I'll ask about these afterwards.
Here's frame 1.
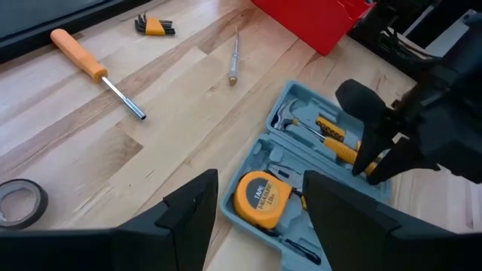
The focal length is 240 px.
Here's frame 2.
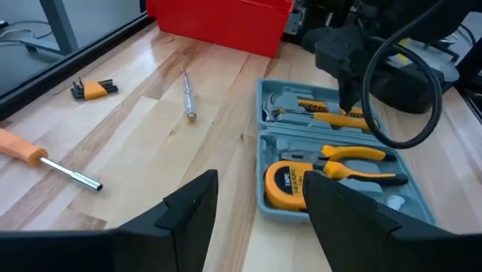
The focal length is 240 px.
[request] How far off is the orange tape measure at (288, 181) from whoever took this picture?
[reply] 27.6 centimeters
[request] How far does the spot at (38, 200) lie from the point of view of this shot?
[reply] 24.4 centimeters
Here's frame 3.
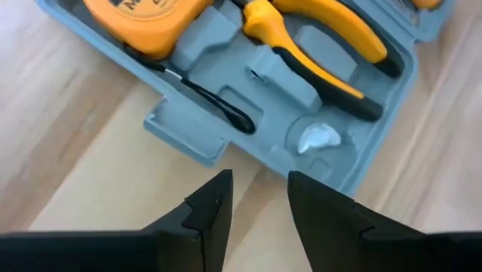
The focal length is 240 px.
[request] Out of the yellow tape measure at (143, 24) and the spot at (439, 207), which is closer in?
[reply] The yellow tape measure at (143, 24)
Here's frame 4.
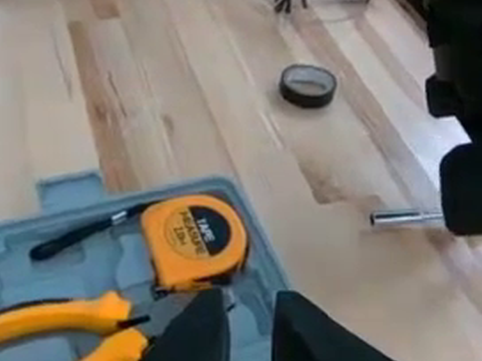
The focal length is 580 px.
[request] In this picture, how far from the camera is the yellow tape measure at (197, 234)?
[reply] 33.9 centimeters
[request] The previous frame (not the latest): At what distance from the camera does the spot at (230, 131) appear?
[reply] 13.6 centimeters
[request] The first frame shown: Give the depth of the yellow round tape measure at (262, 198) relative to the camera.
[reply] 27.4 centimeters
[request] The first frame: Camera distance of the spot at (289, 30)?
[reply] 52.0 centimeters
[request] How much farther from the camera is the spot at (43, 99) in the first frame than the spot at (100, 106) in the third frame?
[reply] 14.0 centimeters
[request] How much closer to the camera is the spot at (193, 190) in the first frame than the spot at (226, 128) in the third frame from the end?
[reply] 27.5 centimeters
